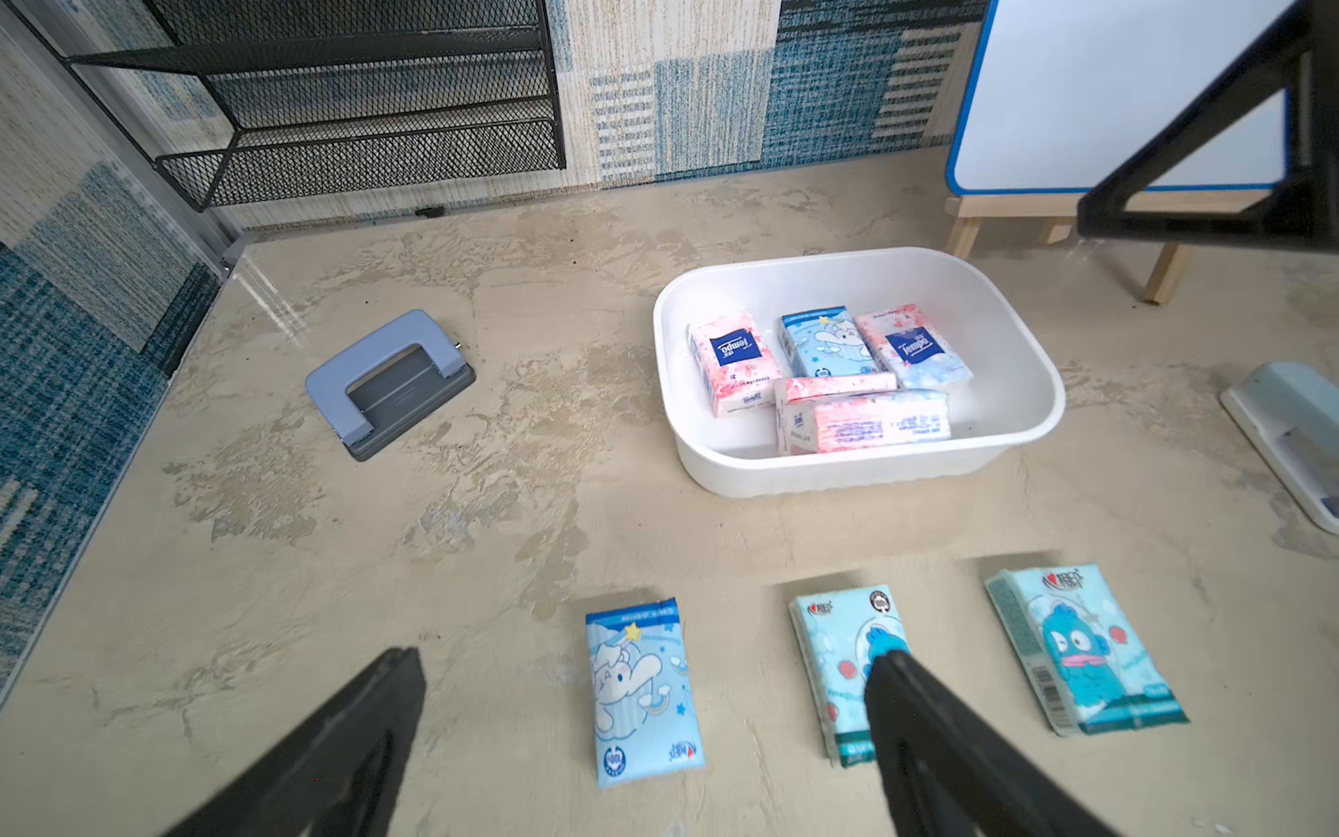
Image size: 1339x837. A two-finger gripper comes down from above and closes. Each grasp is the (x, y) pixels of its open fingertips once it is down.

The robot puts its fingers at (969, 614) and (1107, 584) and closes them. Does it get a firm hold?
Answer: Yes

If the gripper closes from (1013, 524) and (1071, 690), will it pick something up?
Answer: No

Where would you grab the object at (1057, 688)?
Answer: [[997, 563], [1095, 755]]

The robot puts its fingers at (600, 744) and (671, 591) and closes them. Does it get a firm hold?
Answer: No

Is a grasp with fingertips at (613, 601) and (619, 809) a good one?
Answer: Yes

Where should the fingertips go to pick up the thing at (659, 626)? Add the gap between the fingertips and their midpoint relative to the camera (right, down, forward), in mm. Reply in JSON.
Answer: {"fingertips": [[577, 702], [709, 676]], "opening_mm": 71, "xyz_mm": [-2, 142, 250]}

